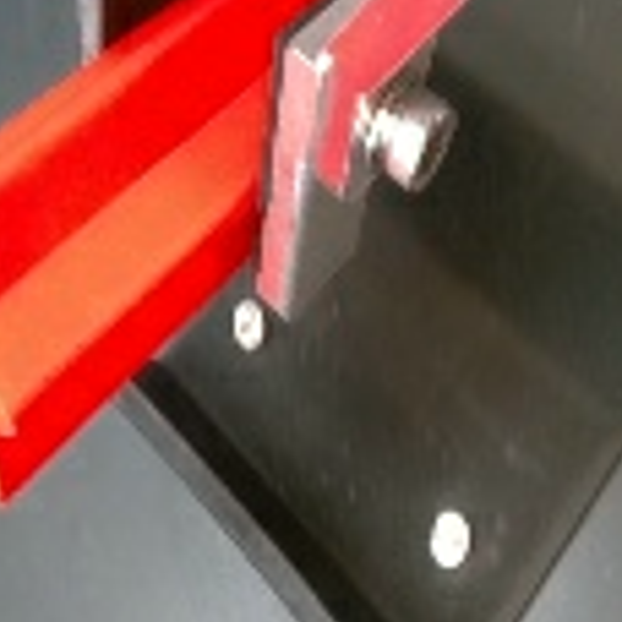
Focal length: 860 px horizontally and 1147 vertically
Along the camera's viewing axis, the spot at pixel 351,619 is 21.2 centimetres out.
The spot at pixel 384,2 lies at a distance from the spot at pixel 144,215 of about 3.9 centimetres.
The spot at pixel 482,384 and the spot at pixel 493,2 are 9.0 centimetres apart.
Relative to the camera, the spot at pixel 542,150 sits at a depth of 24.5 centimetres.
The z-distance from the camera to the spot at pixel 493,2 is 27.5 centimetres.
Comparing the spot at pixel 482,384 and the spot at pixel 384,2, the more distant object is the spot at pixel 482,384.
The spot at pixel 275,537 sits 21.2 centimetres from the camera.
